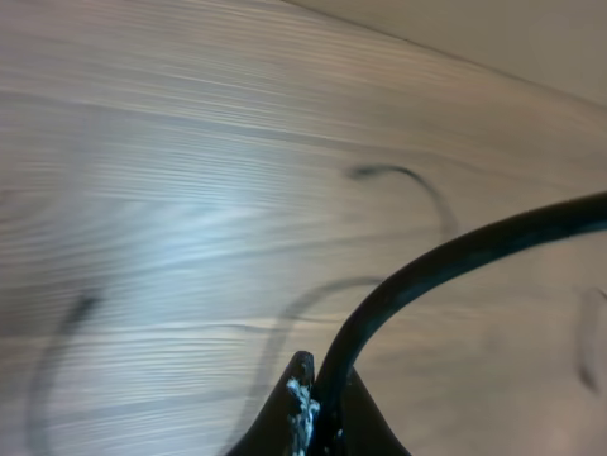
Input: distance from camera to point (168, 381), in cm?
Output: Somewhere near 41.2 centimetres.
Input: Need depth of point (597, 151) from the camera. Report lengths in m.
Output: That's 0.775 metres.
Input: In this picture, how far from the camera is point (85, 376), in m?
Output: 0.383 metres from the camera.
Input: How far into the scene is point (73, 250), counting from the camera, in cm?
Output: Approximately 38.6 centimetres.
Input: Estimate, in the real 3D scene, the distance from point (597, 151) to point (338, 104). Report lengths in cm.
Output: Estimated: 59.5 centimetres.
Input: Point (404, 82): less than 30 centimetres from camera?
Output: no
